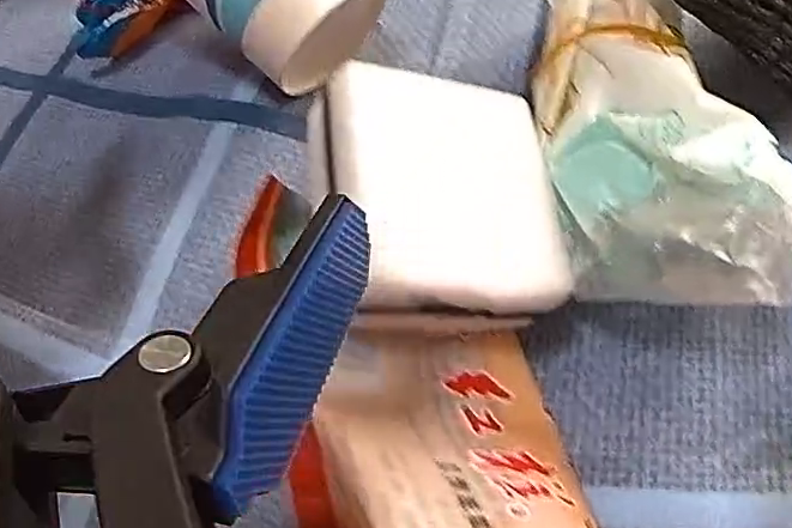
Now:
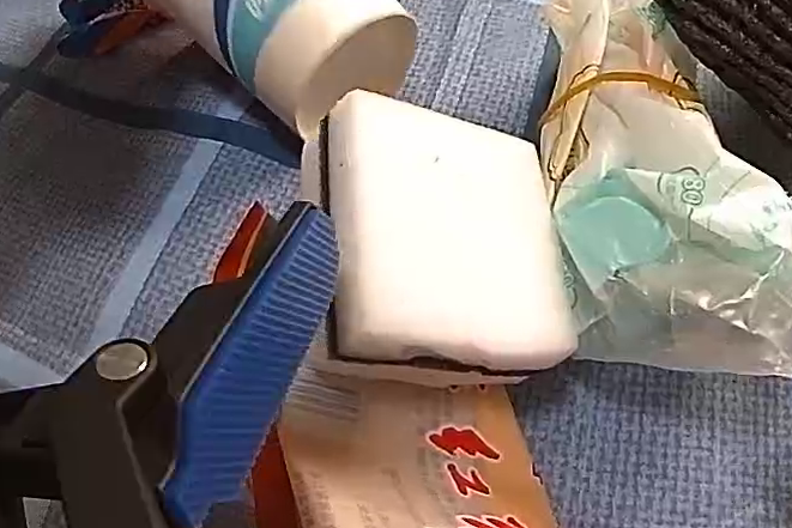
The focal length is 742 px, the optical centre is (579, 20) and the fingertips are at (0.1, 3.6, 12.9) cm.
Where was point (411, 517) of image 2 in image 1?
[427, 454]
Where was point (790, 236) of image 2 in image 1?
[767, 170]
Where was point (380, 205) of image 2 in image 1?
[377, 165]
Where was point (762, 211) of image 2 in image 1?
[742, 147]
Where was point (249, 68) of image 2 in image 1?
[238, 38]
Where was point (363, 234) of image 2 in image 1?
[363, 192]
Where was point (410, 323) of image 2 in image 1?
[416, 274]
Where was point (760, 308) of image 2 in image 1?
[741, 239]
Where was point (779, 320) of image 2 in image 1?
[760, 249]
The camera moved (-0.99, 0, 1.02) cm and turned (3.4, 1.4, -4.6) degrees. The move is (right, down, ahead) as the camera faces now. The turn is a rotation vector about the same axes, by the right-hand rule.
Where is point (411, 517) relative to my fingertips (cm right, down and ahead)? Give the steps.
In image 1: (427, 454)
Lens distortion: noticeable, but triangulation still works here
Without the rotation = (427, 454) rotated by (-3.4, -1.4, 4.6) degrees = (364, 503)
Shift in x = 364 - 411 = -47 px
Pixels from centre = 364 - 579 = -215 px
Depth = (focal length × move right - pixels from centre × move ahead) / shift = (742 × (-0.99) - (-215) × 1.02) / (-47) = (-734.58 - (-219.3)) / (-47) = -515.28 / (-47) = 11.0 cm
Right of the camera ≈ -3.1 cm
Down from the camera ≈ 9.0 cm
From the fingertips = (right, down, depth) - fingertips = (-3.1, 9.0, 11.0) - (0.1, 3.6, 12.9) = (-3.2, 5.4, -1.9) cm
Between the fingers? no
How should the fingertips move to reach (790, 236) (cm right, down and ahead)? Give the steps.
In image 1: (767, 170)
Lens distortion: too large to triangulate
Estimated depth ≈ 15.5 cm
Right of the camera ≈ 4.7 cm
Down from the camera ≈ 4.8 cm
From the fingertips = (right, down, depth) - fingertips = (4.7, 4.8, 15.5) - (0.1, 3.6, 12.9) = (4.6, 1.2, 2.6) cm
Between the fingers? no
